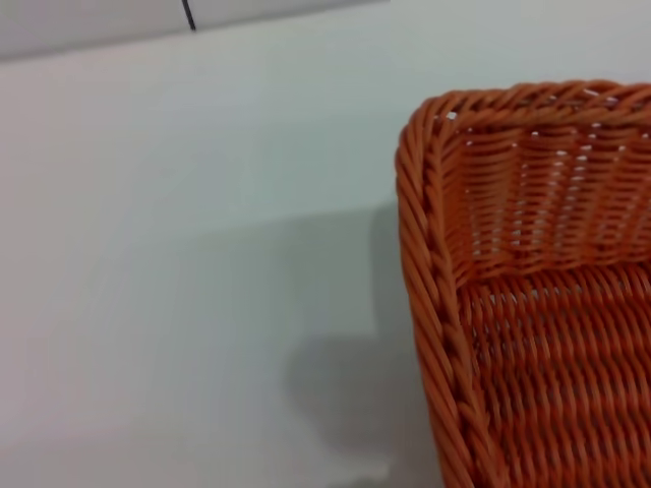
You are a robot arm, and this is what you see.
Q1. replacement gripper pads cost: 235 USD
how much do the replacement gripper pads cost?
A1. 235 USD

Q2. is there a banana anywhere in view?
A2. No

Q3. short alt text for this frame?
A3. Empty woven basket on a white surface

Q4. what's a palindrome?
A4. A palindrome is a word or phrase that reads the same forwards and backwards, like "level".

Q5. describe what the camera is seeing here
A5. An orange-brown woven basket, partly cut off at the right edge, sits on a plain white surface with soft shadows to its left.

Q6. the orange basket at 529,306 or the spot at pixel 66,164 nearer to camera
A6. The orange basket at 529,306

